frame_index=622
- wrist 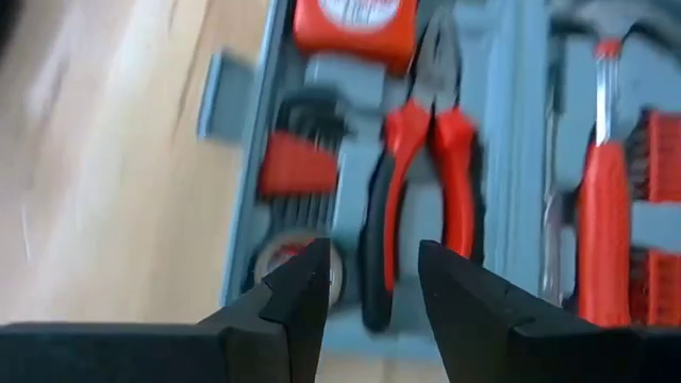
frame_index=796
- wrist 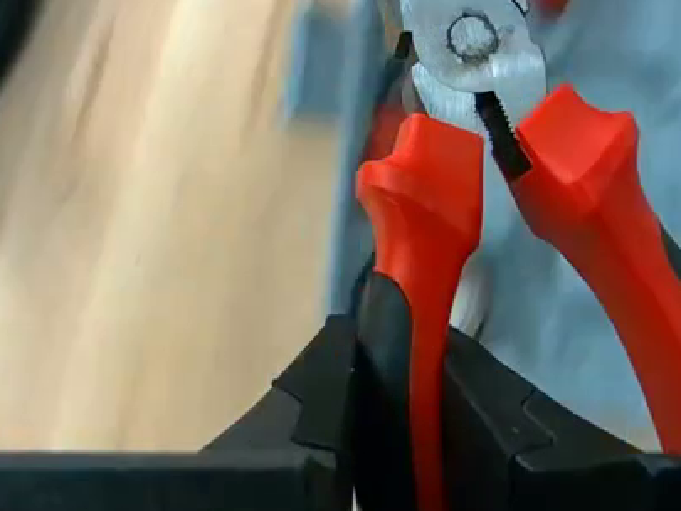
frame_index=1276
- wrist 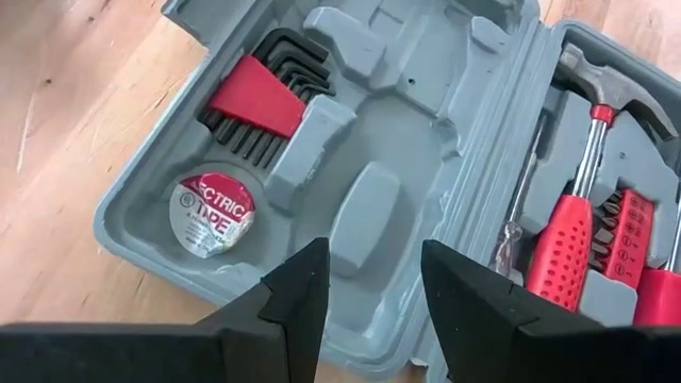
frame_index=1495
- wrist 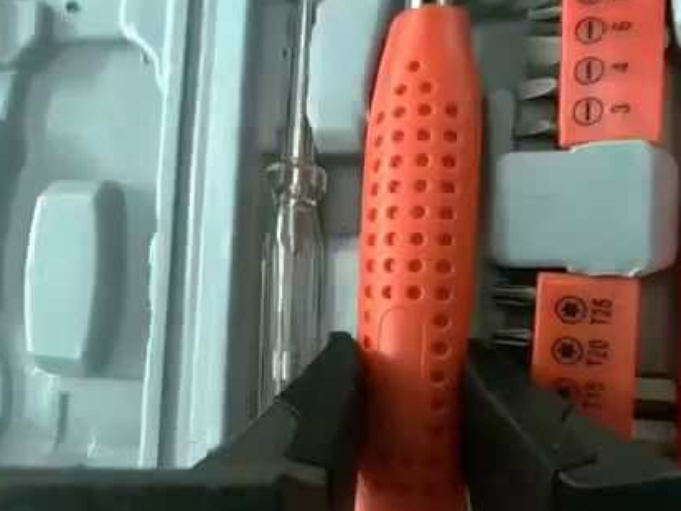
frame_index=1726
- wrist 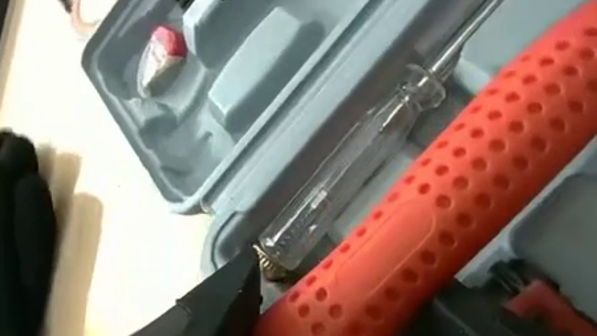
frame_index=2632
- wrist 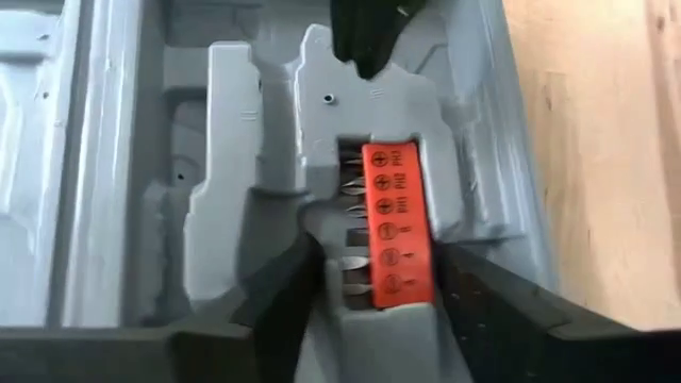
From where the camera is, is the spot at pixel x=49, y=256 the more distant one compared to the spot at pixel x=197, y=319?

yes

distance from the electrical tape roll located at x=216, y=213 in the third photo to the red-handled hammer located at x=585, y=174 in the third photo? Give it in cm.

Estimated: 17.4 centimetres.

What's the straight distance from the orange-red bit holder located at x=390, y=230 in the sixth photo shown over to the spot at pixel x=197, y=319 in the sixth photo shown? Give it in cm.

It's about 5.2 centimetres.

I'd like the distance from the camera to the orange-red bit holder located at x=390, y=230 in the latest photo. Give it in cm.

Around 9.3 centimetres.

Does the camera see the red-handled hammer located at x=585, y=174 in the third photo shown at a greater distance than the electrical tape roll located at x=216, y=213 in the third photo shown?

yes

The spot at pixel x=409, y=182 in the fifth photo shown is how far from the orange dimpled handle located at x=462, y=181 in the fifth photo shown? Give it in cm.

Just about 1.0 centimetres.

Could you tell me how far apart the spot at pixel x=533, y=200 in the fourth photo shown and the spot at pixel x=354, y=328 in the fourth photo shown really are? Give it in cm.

4.5 centimetres

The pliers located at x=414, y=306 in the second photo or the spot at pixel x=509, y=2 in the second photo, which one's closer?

The closer one is the pliers located at x=414, y=306 in the second photo.

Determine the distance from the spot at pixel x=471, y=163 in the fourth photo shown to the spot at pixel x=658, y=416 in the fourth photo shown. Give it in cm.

5.1 centimetres

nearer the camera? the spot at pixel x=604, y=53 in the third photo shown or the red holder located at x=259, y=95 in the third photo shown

I'd say the red holder located at x=259, y=95 in the third photo shown.

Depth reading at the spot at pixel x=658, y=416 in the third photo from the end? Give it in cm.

8.4 centimetres.

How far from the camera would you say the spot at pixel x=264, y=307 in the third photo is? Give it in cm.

6.3 centimetres from the camera.

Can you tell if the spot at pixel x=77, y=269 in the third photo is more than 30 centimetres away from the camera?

no

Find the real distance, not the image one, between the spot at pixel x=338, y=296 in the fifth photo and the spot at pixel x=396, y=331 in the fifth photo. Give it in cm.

approx 1.2 centimetres

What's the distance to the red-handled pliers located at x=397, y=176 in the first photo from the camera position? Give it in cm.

Close to 16.4 centimetres.

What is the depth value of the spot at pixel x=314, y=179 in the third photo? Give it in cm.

Depth: 15.8 centimetres.

